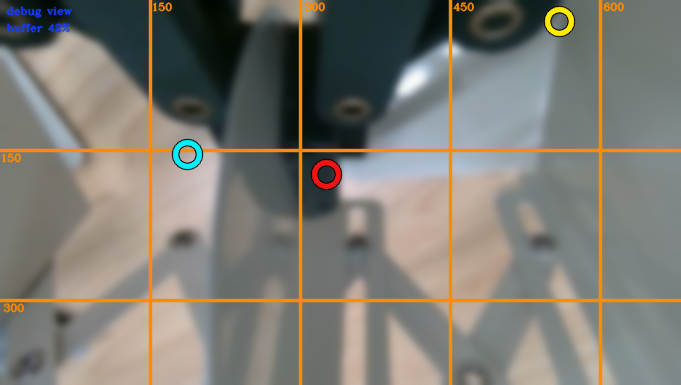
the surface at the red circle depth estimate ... 0.090 m
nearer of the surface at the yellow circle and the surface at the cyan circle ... the surface at the yellow circle
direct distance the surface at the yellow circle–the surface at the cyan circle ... 0.158 m
